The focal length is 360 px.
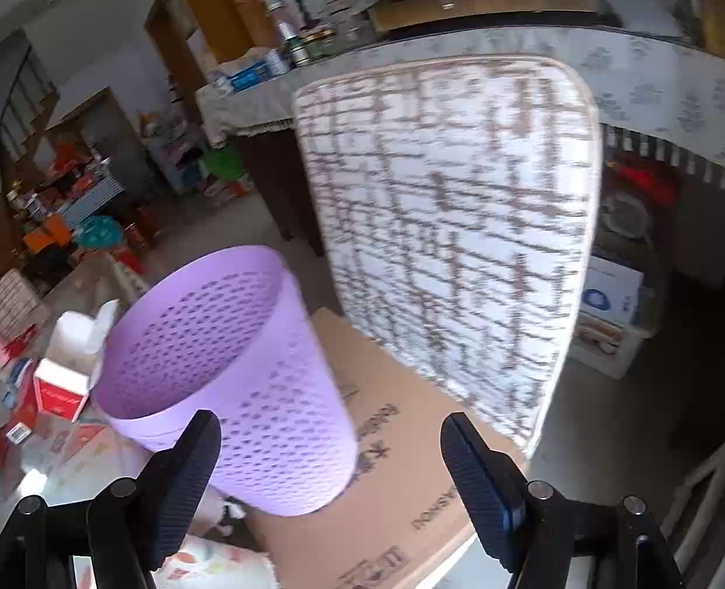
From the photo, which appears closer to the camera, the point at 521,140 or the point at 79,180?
the point at 521,140

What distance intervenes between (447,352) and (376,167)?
0.267 meters

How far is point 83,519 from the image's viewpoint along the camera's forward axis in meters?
0.051

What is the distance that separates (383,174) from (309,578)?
18.52 inches

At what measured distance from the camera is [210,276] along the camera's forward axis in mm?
365

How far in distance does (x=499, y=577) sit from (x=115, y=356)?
80.3cm

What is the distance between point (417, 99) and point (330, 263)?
34.7 cm

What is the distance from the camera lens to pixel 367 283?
22.18 inches

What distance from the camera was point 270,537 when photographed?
34.2 centimetres

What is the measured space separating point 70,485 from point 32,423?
0.175 meters

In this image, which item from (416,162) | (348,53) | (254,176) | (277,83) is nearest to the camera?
(416,162)

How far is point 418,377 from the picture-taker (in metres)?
0.470

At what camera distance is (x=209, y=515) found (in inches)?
11.56

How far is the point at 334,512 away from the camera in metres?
0.354

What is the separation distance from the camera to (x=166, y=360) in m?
0.357

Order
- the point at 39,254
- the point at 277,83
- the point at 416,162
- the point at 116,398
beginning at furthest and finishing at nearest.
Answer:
the point at 39,254 > the point at 277,83 > the point at 416,162 > the point at 116,398

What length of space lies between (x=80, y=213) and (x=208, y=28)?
1824 mm

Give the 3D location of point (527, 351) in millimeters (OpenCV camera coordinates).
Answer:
(186, 61, 367)

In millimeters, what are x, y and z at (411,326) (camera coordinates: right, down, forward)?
(73, 47, 532)

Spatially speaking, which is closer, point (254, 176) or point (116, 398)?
point (116, 398)

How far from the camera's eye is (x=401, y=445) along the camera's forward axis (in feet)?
1.321

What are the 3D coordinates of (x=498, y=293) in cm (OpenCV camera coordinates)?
(14.5, -0.3, 36.5)

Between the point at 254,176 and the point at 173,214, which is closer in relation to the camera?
the point at 254,176
